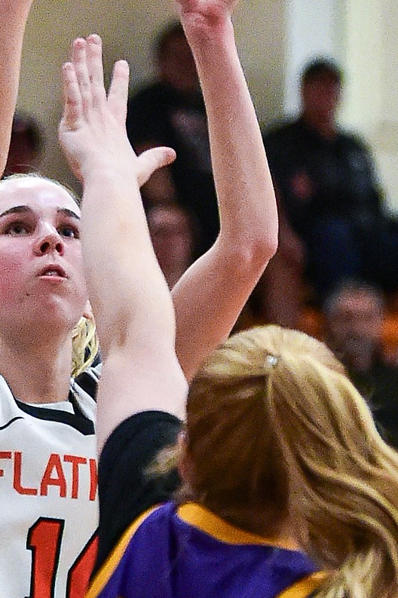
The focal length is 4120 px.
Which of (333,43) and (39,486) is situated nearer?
(39,486)

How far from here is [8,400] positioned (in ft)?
19.1

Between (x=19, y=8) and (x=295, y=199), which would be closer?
(x=19, y=8)

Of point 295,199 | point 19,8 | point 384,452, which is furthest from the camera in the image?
point 295,199

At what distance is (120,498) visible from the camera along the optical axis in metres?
4.47

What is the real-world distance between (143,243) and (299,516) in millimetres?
814

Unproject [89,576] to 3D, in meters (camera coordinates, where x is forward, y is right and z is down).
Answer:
(5.66, -0.15, 0.38)

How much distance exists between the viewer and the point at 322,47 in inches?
995

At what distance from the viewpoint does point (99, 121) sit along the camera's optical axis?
206 inches

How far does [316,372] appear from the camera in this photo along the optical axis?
4.22 metres

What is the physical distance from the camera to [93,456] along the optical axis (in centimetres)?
582

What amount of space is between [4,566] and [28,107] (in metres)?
13.3

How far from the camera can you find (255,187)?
19.4ft

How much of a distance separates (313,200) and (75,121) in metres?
13.0

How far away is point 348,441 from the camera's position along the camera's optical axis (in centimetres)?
415

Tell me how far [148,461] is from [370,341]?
1105cm

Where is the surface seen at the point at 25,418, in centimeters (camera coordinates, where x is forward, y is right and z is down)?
(578, -24, 17)

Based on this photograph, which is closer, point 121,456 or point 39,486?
point 121,456

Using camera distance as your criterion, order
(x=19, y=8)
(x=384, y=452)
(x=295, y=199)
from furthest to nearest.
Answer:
(x=295, y=199), (x=19, y=8), (x=384, y=452)

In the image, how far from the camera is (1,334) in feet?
19.7

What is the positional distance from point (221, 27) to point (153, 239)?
9.69 m

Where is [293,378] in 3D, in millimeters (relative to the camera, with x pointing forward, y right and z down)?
(4177, 96, 81)

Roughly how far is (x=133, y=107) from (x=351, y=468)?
517 inches
